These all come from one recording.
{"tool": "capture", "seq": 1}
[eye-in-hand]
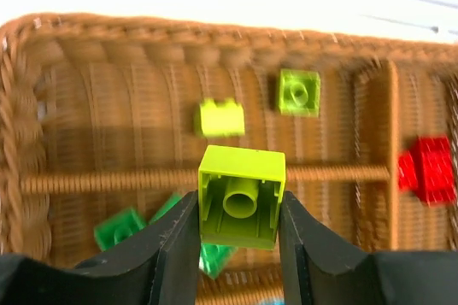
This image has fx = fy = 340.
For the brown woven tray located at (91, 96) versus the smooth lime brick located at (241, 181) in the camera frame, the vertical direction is up.
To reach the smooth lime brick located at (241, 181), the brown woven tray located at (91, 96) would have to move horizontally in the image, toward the right.
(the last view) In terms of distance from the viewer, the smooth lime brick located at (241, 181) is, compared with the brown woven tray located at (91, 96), closer.
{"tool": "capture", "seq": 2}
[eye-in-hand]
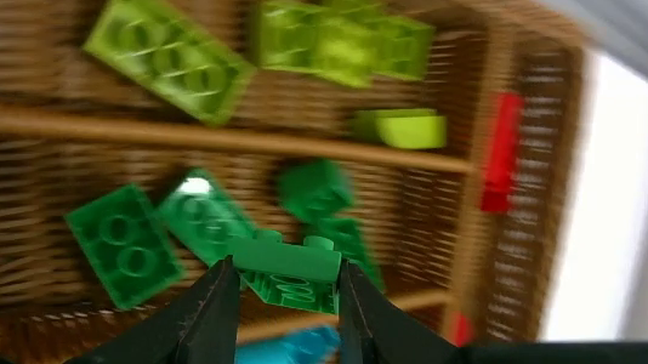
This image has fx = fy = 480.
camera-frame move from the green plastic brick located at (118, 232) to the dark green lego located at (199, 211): 2.9 centimeters right, 0.9 centimeters up and 2.8 centimeters forward
